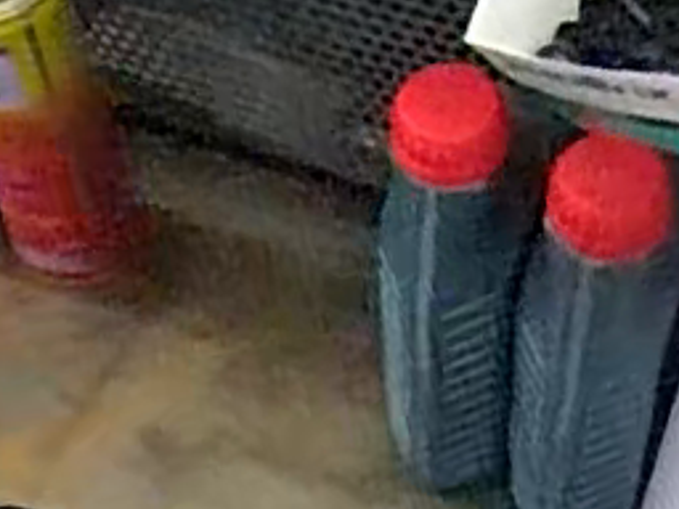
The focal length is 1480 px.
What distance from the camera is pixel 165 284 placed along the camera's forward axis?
84.0 centimetres

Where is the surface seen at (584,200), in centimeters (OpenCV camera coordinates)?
(9.2, -2.1, 55.2)

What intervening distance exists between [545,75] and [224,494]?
0.434m

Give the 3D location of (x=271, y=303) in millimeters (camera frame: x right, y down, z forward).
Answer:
(-38, 28, 835)

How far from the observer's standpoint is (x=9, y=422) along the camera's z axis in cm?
80.6

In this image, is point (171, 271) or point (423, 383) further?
point (171, 271)

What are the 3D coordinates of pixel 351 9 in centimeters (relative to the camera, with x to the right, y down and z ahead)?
(0.7, -13.1, 79.4)

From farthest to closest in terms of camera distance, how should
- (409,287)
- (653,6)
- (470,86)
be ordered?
1. (409,287)
2. (470,86)
3. (653,6)

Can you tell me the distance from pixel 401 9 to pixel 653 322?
0.812 ft

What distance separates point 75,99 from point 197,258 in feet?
0.467

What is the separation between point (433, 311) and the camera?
65.7 centimetres

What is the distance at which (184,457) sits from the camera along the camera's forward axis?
2.607 feet

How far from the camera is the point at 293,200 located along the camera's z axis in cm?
86.4

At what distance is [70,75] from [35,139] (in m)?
0.052

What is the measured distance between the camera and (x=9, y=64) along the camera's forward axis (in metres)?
0.708

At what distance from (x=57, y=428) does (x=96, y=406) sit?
2.4 cm

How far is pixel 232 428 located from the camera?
80.2cm

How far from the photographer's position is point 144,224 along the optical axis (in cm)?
81.2

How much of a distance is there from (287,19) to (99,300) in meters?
0.190

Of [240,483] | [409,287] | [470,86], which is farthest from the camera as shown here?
[240,483]

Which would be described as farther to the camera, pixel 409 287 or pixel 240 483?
pixel 240 483

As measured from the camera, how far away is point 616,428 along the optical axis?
66.1cm

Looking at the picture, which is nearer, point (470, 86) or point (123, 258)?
point (470, 86)
